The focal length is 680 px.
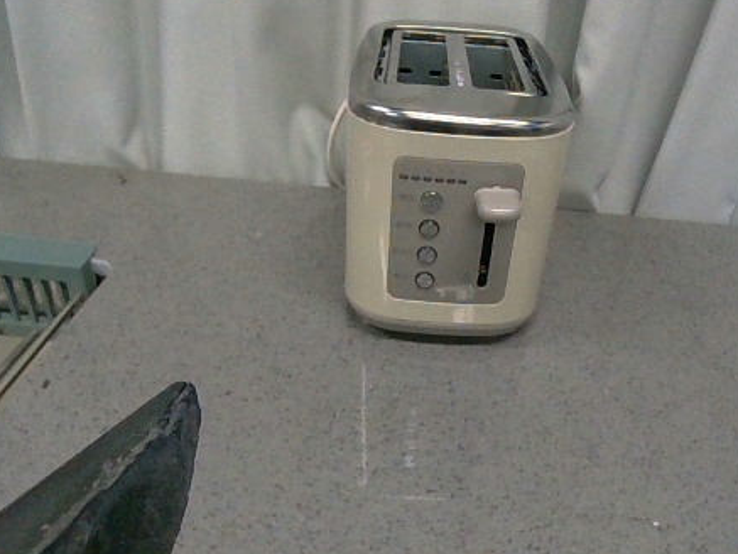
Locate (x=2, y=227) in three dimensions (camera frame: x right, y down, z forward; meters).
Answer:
(-0.349, -0.047, 0.661)

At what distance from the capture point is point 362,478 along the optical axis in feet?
1.326

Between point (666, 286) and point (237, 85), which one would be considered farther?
point (237, 85)

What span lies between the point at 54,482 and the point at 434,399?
0.400 meters

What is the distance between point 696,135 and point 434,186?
345mm

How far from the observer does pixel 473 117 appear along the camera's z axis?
41.6 cm

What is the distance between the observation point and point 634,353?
51.1 centimetres

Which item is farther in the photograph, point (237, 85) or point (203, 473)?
point (237, 85)

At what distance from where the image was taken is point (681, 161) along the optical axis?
651mm

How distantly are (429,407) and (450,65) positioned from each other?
249mm

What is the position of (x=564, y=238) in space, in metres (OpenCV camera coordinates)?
(0.196, -0.038, 0.664)

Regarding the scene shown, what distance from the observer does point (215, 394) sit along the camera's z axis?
0.466 m

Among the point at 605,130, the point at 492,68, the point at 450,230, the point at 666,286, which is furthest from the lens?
the point at 605,130

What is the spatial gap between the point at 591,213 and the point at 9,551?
708mm

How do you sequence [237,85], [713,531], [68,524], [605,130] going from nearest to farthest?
[68,524] < [713,531] < [605,130] < [237,85]

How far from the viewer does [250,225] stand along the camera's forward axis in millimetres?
669

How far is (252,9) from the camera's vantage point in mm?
647

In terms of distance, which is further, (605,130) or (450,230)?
(605,130)

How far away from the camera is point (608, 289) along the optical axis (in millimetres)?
587

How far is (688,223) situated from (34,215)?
67.0 cm

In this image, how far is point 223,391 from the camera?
468 millimetres

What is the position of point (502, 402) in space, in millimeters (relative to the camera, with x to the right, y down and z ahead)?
(93, 87, 462)

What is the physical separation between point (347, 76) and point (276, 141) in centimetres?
10.8
